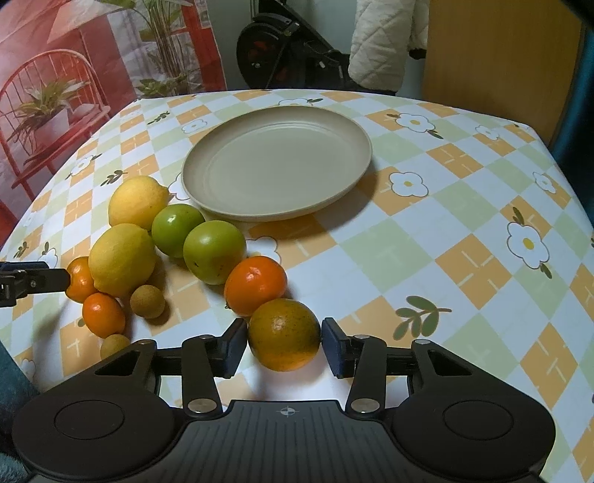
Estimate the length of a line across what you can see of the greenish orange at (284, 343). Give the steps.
Physical span ≈ 3.8 cm
Endpoints: (284, 298), (284, 371)
Span in pixels = 371 - 298 = 73 px
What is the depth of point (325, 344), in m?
0.127
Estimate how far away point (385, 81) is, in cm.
62.5
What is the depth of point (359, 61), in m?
0.609
